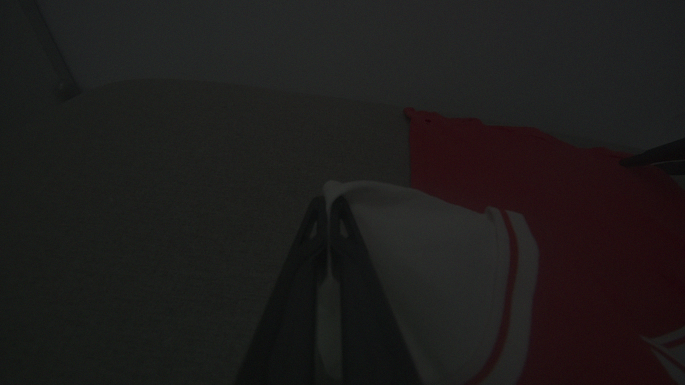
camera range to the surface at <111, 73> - 56.6 cm
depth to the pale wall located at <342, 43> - 50.0 cm
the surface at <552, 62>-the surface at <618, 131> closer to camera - the surface at <552, 62>
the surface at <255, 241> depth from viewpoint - 17.8 cm
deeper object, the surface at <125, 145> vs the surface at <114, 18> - the surface at <114, 18>
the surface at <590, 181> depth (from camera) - 28.3 cm
